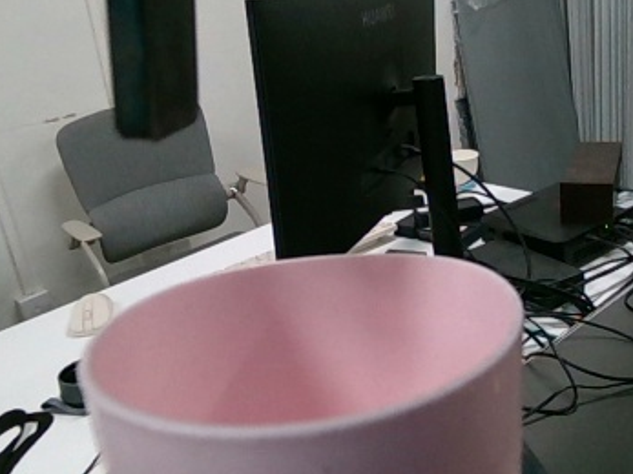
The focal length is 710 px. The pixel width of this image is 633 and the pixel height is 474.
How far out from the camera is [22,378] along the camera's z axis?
1.018 meters

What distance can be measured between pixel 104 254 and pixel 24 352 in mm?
1020

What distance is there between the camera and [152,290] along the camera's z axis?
121.8 centimetres

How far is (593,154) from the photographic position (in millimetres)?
1172

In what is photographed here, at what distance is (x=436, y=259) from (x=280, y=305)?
3.5 cm

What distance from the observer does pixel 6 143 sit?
2152mm

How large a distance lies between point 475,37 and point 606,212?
1222 mm

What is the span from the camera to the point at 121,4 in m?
0.136

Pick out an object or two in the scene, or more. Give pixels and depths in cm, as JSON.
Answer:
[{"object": "cup", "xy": [309, 462], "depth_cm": 8.8}]

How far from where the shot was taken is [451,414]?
0.304 feet

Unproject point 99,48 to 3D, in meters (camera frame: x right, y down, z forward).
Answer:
(-0.665, -0.586, 2.235)

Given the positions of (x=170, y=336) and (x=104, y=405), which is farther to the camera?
(x=170, y=336)

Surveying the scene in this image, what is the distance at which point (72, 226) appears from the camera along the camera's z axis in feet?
6.586

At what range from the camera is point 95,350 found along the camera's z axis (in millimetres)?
117

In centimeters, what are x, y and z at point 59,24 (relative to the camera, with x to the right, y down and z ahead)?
(-75.9, -63.4, 215.5)

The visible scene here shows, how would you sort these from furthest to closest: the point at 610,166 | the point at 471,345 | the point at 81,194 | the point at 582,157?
the point at 81,194
the point at 582,157
the point at 610,166
the point at 471,345

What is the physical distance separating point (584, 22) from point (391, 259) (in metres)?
2.478

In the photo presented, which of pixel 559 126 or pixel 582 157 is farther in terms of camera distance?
pixel 559 126
